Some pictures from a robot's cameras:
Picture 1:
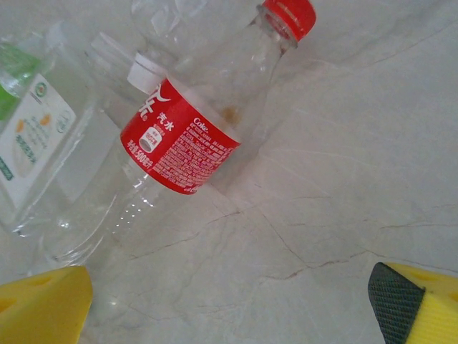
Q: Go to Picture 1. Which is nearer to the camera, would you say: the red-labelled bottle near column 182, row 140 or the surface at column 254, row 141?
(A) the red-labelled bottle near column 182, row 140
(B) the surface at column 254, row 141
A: A
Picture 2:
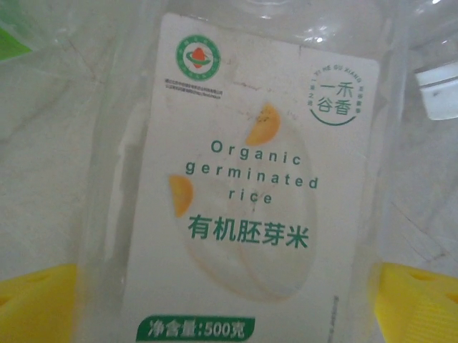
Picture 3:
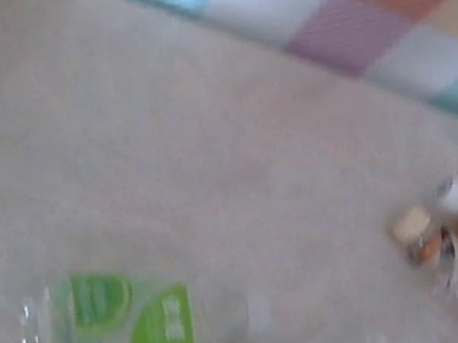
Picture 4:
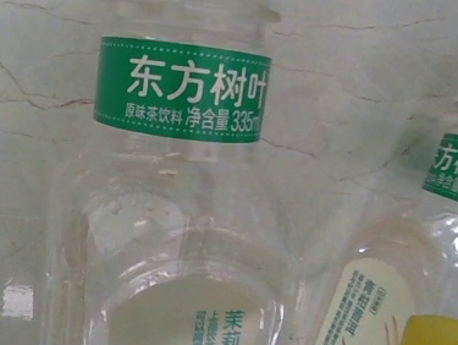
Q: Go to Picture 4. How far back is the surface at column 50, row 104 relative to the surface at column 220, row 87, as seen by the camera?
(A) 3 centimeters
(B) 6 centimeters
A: A
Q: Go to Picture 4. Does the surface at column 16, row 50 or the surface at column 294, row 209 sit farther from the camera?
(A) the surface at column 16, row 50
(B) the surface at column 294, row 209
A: B
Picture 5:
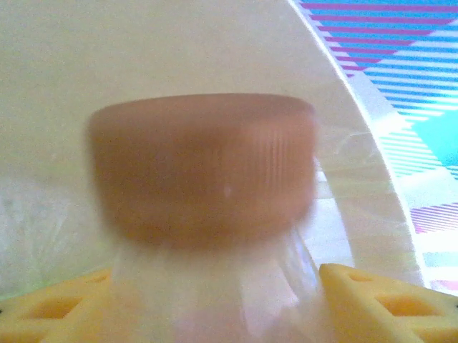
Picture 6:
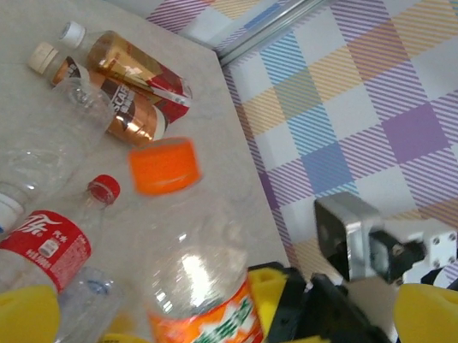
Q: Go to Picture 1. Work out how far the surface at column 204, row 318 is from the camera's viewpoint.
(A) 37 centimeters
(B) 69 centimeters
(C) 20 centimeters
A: C
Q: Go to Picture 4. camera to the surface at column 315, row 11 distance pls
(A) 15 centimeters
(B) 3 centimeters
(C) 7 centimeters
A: A
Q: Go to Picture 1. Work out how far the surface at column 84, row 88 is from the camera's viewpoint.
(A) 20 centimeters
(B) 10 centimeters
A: A
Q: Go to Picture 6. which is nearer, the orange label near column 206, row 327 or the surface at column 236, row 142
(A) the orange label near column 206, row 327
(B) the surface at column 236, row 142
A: A
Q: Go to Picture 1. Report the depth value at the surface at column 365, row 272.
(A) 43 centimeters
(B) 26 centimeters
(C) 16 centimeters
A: C
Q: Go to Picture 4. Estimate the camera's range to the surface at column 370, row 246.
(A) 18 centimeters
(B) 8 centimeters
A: A
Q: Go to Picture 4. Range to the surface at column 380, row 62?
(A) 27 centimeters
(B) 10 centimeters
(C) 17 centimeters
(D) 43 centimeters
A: C
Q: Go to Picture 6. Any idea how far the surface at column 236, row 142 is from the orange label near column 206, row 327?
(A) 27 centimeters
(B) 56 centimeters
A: B
